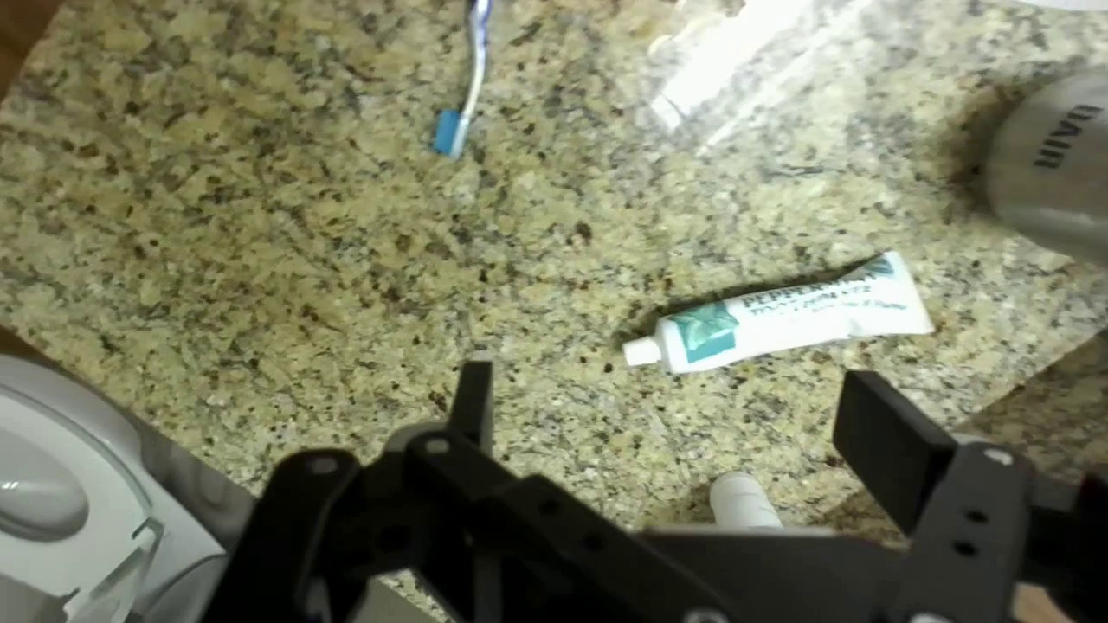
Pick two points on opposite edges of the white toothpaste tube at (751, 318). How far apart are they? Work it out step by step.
Actual span ≈ 14.8 cm
Edges: (655, 334), (916, 291)
Apparent span = √((916 - 655)² + (334 - 291)²) = 265 px
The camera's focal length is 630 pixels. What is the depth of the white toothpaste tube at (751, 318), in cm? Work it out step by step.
Distance from the camera = focal length · actual span / apparent span = 630 · 14.8 / 265 = 35.2 cm
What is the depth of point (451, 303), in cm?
39.3
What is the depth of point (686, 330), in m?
0.368
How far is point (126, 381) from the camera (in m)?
0.417
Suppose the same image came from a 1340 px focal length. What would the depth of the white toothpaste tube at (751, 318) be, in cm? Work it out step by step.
Distance from the camera = focal length · actual span / apparent span = 1340 · 14.8 / 265 = 74.8 cm
